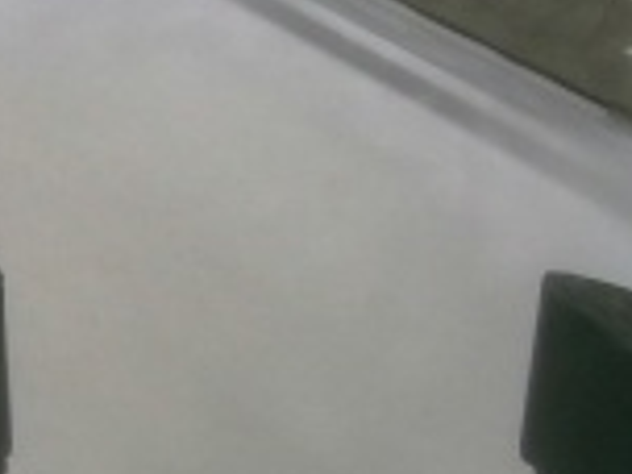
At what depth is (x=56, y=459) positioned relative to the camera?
169mm

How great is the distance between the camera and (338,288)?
195 millimetres

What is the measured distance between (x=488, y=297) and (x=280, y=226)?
0.154 feet

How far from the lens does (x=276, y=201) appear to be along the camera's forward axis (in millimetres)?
208

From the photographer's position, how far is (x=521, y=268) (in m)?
0.200

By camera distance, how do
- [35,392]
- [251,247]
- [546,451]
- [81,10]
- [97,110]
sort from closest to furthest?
1. [546,451]
2. [35,392]
3. [251,247]
4. [97,110]
5. [81,10]

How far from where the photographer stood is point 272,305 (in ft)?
0.630

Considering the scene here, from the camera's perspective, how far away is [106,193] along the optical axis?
20.7 centimetres

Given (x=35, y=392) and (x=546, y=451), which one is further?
(x=35, y=392)

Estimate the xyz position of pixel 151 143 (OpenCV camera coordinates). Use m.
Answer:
(-0.040, -0.023, 0.217)

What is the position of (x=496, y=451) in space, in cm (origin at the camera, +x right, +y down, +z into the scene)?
(3.4, 4.1, 17.6)

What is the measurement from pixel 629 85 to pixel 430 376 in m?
0.084

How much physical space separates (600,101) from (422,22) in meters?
0.049

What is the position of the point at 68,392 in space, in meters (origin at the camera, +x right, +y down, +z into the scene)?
(-0.050, 0.032, 0.177)

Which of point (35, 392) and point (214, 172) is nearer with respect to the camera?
point (35, 392)

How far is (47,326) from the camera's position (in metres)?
0.186

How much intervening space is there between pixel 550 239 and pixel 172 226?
0.083 m

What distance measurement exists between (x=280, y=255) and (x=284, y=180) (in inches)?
0.83

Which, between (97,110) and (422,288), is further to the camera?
(97,110)

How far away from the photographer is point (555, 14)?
215mm

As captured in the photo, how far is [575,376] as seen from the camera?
0.311ft

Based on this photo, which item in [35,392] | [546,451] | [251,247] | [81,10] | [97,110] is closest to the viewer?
[546,451]
